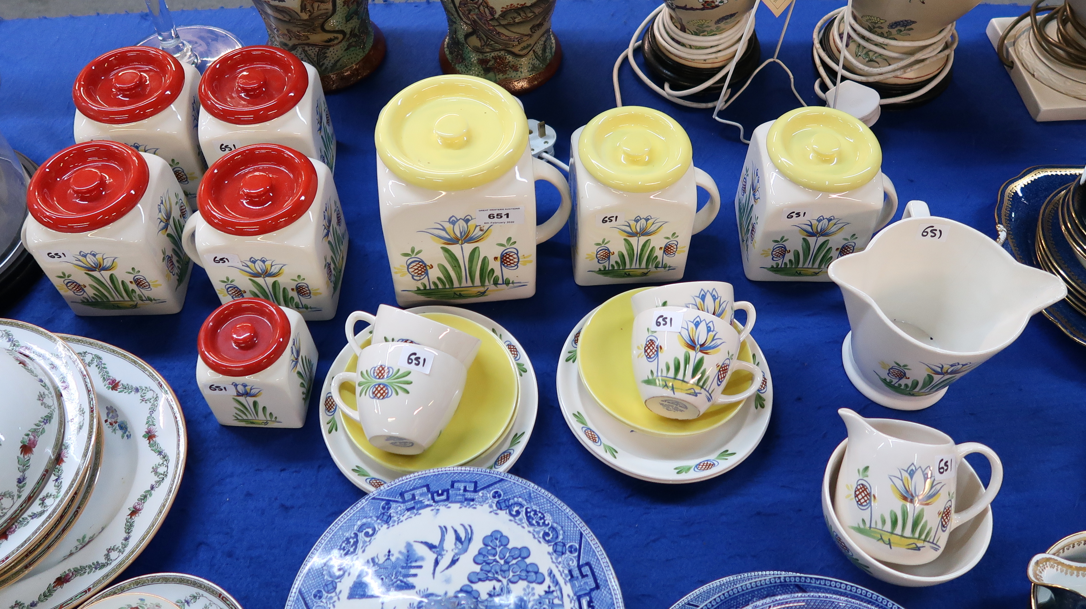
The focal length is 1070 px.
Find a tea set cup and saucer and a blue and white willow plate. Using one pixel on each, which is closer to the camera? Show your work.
Tea set cup and saucer: pixel (427, 394), depth ≈ 83.1 cm
Blue and white willow plate: pixel (456, 548), depth ≈ 73.2 cm
Depths: 73.2 < 83.1
Closer: blue and white willow plate
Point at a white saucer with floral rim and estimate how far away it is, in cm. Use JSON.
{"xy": [491, 457], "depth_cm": 87.2}
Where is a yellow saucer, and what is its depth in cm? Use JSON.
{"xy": [469, 415], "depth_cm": 88.9}
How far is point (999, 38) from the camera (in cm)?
121.5
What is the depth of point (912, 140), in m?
1.136
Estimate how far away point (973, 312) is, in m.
0.913
